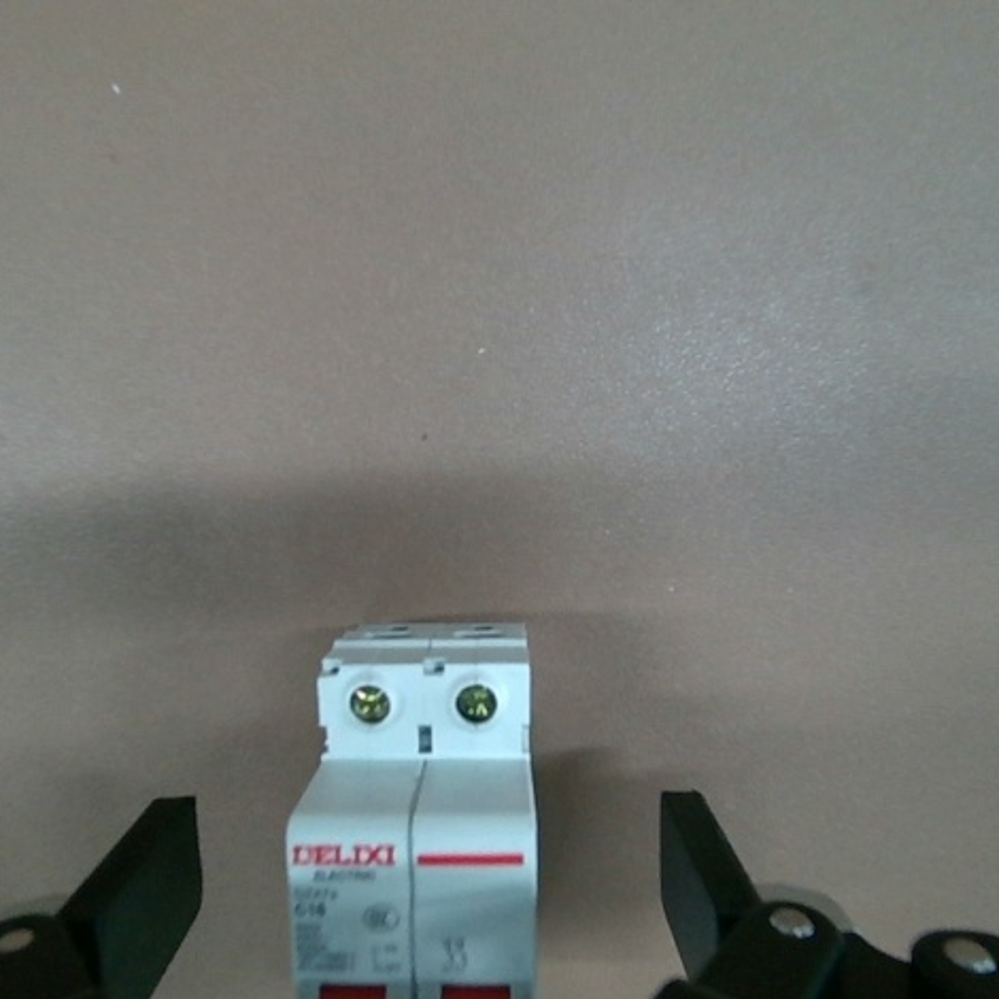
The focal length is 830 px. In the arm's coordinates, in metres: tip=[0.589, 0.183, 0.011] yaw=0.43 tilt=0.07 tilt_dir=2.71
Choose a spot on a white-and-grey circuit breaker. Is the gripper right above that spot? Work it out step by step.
White-and-grey circuit breaker: at (421, 830)
Spot straight below the gripper: (429, 812)
Error right in the image ~ 0.004 m
Error up in the image ~ 0.017 m (measured in the arm's xy plane; from this camera angle, the point appears below the landing spot)
Image right, in the arm's axes = (cos(yaw), sin(yaw)) = (cos(0.43), sin(0.43)) = (0.909, 0.417)
Image up, in the arm's axes = (-sin(yaw), cos(yaw)) = (-0.417, 0.909)
Move = error right * image right + error up * image up = 0.004 * (0.909, 0.417) + 0.017 * (-0.417, 0.909) = (-0.003, 0.017) m
Goal = tip + move = (0.589, 0.183) + (-0.003, 0.017) = (0.586, 0.200) m
Length of the move = sqrt((-0.003)**2 + 0.017**2) = 0.017 m
Lined up (within 0.02 m)? 0.017 < 0.02, so yes
